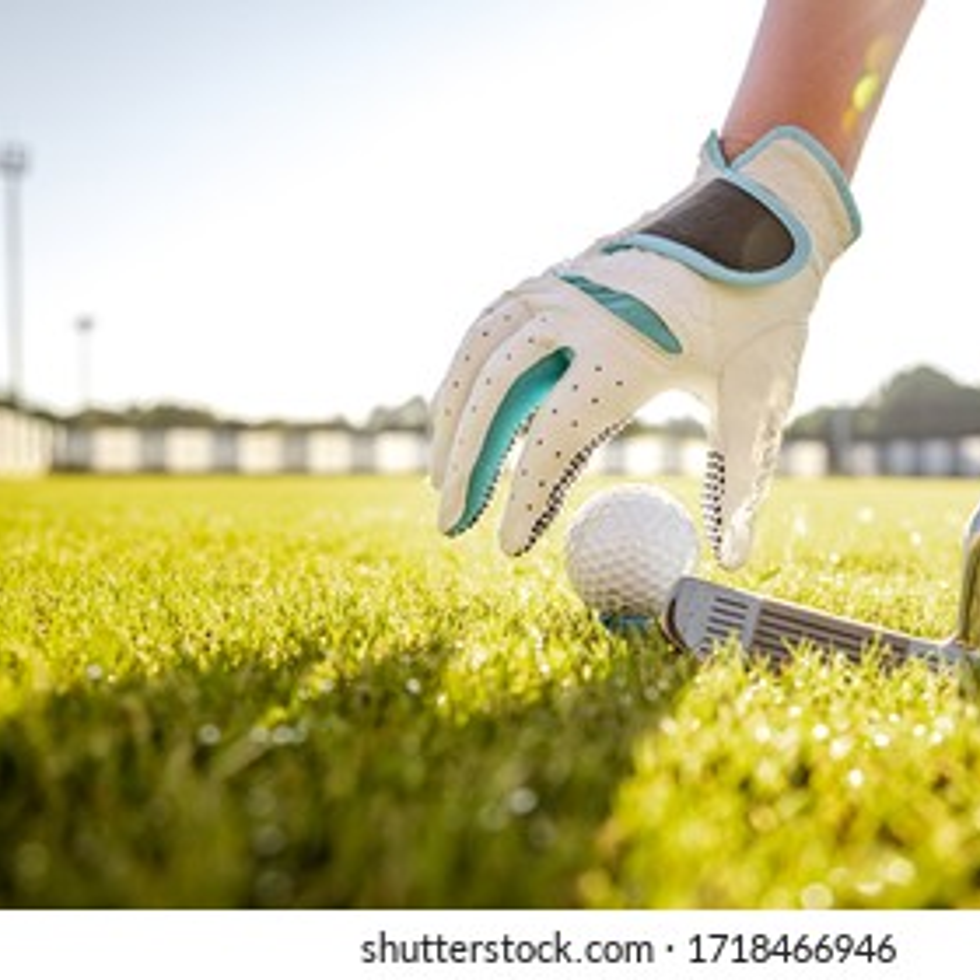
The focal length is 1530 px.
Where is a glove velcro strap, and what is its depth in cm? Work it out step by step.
Position in the image: (754, 215)
Edge pixels: (603, 250), (845, 183)
Size in pixels = √((845 − 603)² + (250 − 183)²) = 251 px
Physical size ≈ 7.9 cm
Distance = focal length × physical size ÷ size in pixels = 1530 × 7.9 ÷ 251 = 48.2 cm
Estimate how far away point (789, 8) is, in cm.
47.2
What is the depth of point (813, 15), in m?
0.468
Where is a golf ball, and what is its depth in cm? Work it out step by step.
Position in the image: (628, 551)
Edge pixels: (607, 621), (652, 488)
Size in pixels = √((652 − 607)² + (621 − 488)²) = 140 px
Physical size ≈ 4.5 cm
Distance = focal length × physical size ÷ size in pixels = 1530 × 4.5 ÷ 140 = 49.2 cm
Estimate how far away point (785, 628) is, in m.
0.412
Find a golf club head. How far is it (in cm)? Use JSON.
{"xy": [803, 631], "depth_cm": 41.1}
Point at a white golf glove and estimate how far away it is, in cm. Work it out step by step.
Position in the image: (649, 344)
Edge pixels: (439, 519), (845, 187)
Size in pixels = √((845 − 439)² + (519 − 187)²) = 524 px
Physical size ≈ 16.4 cm
Distance = focal length × physical size ÷ size in pixels = 1530 × 16.4 ÷ 524 = 47.9 cm
